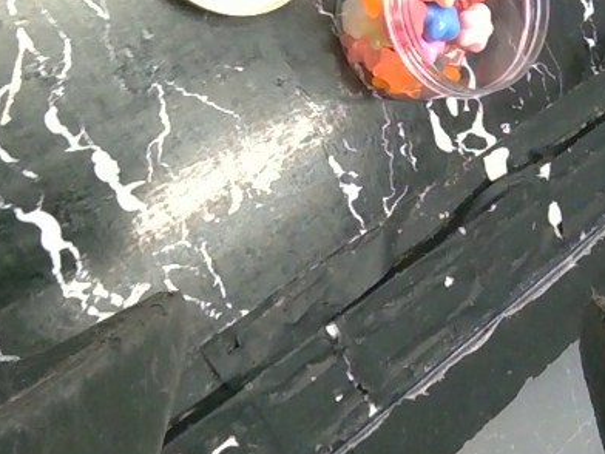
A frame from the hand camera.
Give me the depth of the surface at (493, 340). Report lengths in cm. 39.3cm.
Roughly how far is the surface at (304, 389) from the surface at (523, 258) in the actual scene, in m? My estimate is 0.160m.
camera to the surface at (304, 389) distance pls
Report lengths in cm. Around 34.7cm.
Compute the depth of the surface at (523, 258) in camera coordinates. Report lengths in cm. 40.2cm.
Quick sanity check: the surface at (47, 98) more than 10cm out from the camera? yes
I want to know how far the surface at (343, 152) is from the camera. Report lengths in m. 0.337m, roughly.
